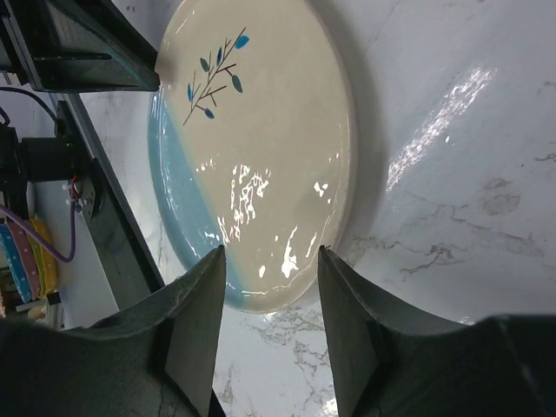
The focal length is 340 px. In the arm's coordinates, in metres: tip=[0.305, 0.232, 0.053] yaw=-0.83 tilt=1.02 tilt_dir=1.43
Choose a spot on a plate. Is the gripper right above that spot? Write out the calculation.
Plate: at (252, 130)
Going straight down, the gripper lands at: (322, 242)
Gap right in the image ≈ -0.052 m
Gap up in the image ≈ 0.059 m
Image right, in the arm's axes = (cos(yaw), sin(yaw)) = (cos(-0.83), sin(-0.83)) = (0.675, -0.738)
Image up, in the arm's axes = (-sin(yaw), cos(yaw)) = (0.738, 0.675)
Move = gap right × image right + gap up × image up = -0.052 × (0.675, -0.738) + 0.059 × (0.738, 0.675) = (0.008, 0.078) m
New position = tip + move = (0.305, 0.232) + (0.008, 0.078) = (0.313, 0.310) m
Distance to move = √(0.008² + 0.078²) = 0.078 m
Lined up (within 0.02 m)? 0.078 ≥ 0.02, so no
